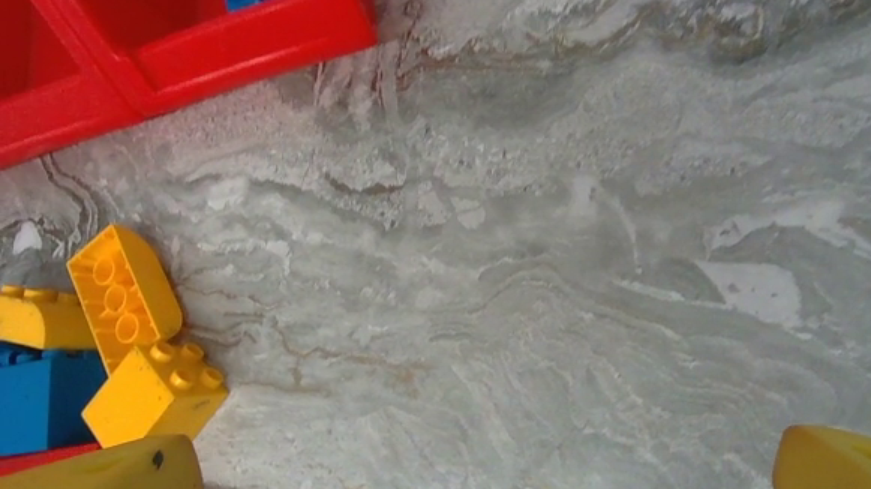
> To centre the orange-yellow lego at x=161, y=390 in the frame, would a left or right pan of the camera help?
Left.
> If rows were numbered upward starting from the bottom edge, which of the yellow lego at x=125, y=290 or the orange-yellow lego at x=161, y=390 would be in a lower-numbered row?
The orange-yellow lego.
> If one sentence says the orange-yellow lego at x=161, y=390 is not left of centre and another says the orange-yellow lego at x=161, y=390 is not right of centre, which sentence is wrong, the first or the second?
The first.
> Turning the photo upside down by spinning it 180 degrees, on which side would the yellow lego at x=125, y=290 appear, right or left?
Right.
